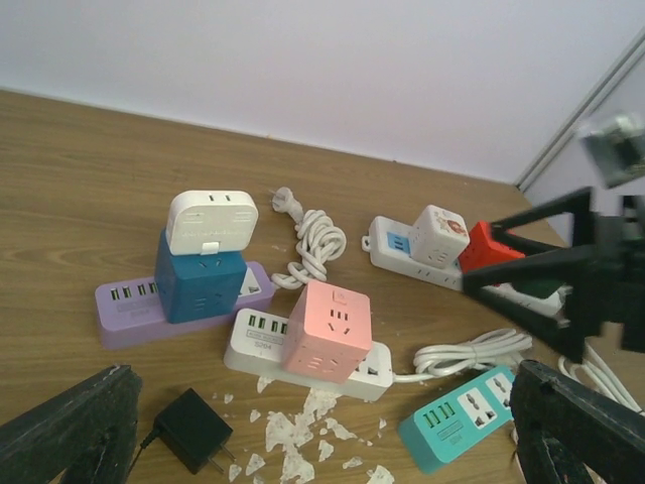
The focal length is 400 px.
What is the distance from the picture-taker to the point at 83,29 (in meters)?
0.515

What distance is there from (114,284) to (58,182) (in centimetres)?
18.6

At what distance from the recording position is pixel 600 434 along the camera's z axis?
0.214 feet

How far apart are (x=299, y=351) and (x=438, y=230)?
0.256 metres

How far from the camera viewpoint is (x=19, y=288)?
34.2 centimetres

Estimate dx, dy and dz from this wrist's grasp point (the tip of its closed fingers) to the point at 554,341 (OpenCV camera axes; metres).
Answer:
(0.135, 0.021, 0.133)

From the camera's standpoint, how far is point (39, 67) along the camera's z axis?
53.3 cm

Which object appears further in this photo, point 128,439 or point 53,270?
point 53,270

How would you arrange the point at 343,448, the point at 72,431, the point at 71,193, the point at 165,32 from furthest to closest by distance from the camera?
the point at 165,32 > the point at 71,193 > the point at 343,448 > the point at 72,431

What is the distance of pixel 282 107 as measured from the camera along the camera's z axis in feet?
2.196

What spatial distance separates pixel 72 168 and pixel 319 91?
0.394 meters

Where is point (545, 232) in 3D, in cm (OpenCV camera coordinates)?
(46.1, -2.8, 80.5)

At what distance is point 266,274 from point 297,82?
0.376 meters

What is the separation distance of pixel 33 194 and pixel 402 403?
446mm

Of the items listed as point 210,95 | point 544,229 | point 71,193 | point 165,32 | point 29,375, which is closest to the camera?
point 29,375

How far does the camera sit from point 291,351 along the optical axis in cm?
32.4

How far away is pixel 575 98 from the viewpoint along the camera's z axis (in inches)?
32.29

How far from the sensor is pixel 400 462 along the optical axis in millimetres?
354

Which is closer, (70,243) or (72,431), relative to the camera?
(72,431)

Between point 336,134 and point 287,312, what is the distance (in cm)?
41.9

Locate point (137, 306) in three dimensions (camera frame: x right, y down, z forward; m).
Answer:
(-0.156, 0.051, 0.335)

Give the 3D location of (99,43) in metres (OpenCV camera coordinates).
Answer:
(-0.301, -0.275, 0.531)

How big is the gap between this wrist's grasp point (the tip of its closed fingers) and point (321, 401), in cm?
29.5

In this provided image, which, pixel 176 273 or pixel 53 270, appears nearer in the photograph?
pixel 176 273

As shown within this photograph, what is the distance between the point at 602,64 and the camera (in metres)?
0.772

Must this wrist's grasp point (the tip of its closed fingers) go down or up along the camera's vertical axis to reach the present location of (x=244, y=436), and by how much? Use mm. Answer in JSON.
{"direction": "down", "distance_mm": 122}

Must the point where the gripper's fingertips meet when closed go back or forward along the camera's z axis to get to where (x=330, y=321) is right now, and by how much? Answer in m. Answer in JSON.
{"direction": "forward", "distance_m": 0.226}
